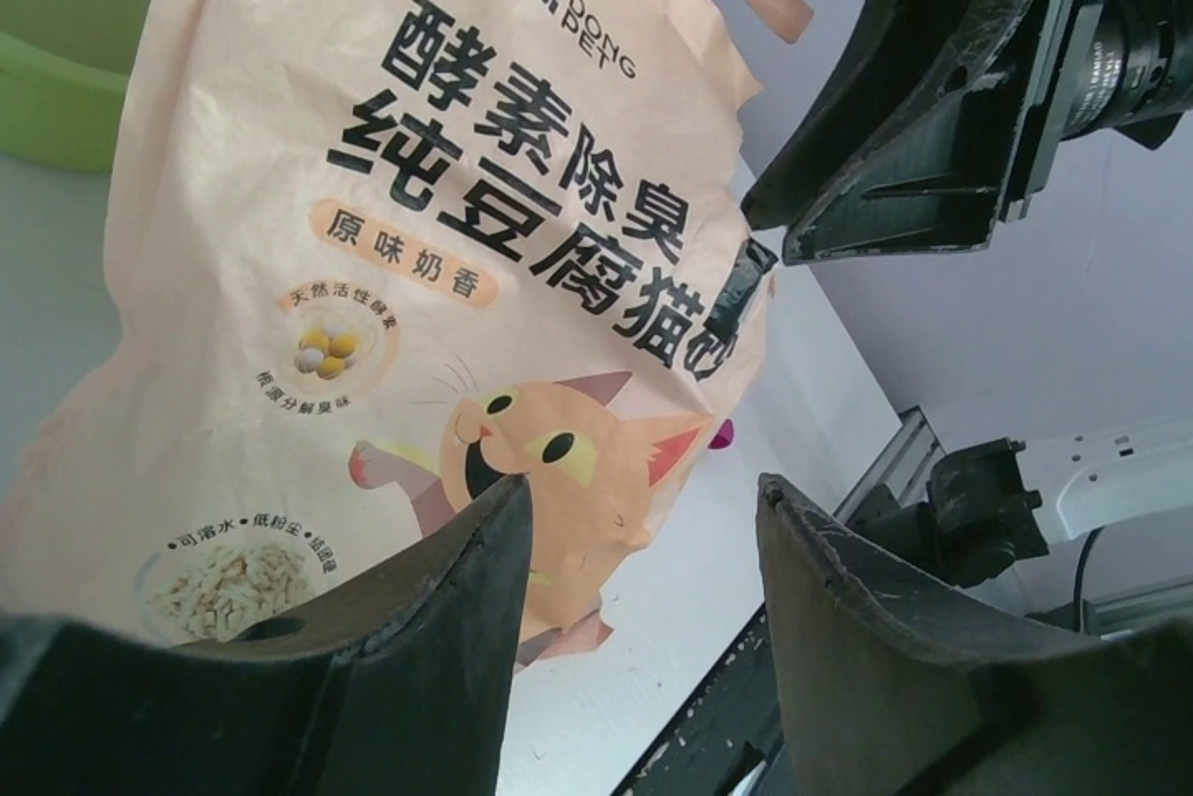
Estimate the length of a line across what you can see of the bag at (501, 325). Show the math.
True size ≈ 19.4 cm
Edges: (117, 306), (763, 338)
Size in the image = √((763 − 117)² + (338 − 306)²) = 647 px
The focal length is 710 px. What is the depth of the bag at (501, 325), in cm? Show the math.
Distance from the camera = focal length × true size / size in the image = 710 × 19.4 / 647 = 21.3 cm
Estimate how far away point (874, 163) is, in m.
0.248
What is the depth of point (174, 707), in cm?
4.2
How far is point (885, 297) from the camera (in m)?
0.838
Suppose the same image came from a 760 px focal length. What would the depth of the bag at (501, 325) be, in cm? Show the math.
Distance from the camera = focal length × true size / size in the image = 760 × 19.4 / 647 = 22.8 cm
